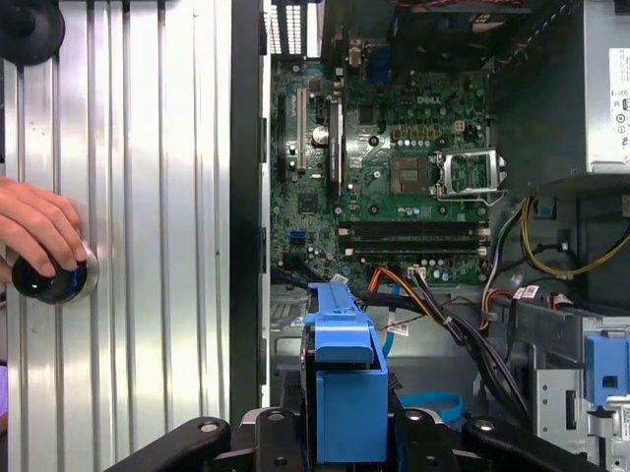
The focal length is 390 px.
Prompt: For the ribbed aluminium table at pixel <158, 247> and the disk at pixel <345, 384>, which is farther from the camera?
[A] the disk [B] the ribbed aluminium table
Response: [B]

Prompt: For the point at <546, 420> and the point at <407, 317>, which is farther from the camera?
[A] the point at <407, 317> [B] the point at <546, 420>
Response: [A]

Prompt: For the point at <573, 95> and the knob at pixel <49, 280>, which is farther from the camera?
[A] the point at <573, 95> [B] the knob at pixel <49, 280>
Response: [B]

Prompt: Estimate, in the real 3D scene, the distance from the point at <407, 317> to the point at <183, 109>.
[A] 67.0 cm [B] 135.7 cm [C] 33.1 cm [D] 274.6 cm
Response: [C]

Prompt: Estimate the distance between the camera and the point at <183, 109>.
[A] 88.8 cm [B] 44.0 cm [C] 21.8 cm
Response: [B]

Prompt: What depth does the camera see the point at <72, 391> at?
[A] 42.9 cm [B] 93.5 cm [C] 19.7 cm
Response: [A]

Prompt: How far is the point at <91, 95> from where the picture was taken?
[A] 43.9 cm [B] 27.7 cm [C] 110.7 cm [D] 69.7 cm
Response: [A]

